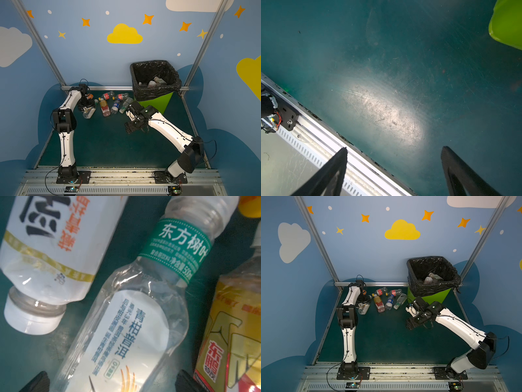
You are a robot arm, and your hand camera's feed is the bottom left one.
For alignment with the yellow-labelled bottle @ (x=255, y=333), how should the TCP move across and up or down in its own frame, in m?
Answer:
0.102 meters right / 0.022 meters up
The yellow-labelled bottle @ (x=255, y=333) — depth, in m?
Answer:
0.095 meters
